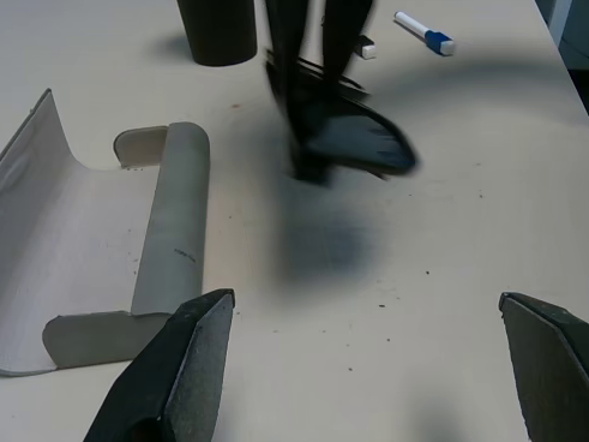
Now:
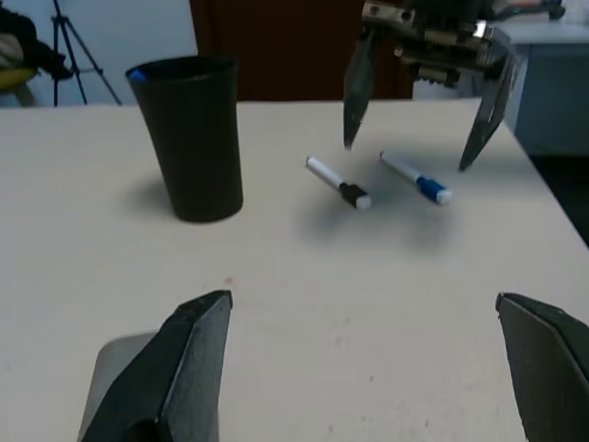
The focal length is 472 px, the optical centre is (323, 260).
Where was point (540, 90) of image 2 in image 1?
out of view
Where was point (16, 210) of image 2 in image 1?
[50, 56]
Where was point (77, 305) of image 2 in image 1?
[103, 121]
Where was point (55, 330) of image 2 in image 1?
[84, 137]
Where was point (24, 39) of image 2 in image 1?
out of view
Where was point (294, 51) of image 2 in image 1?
out of view
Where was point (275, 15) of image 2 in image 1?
out of view
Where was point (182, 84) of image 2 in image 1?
out of view
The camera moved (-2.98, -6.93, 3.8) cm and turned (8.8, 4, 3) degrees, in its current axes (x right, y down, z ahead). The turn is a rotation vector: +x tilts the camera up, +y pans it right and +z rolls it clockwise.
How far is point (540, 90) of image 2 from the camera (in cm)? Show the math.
Match in image 1: out of view, so can't triangulate
Depth by eye ~ 187.1 cm
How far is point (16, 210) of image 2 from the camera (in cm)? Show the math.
Match in image 1: (50, 56)
Lens distortion: too large to triangulate
Depth by eye ~ 41.8 cm
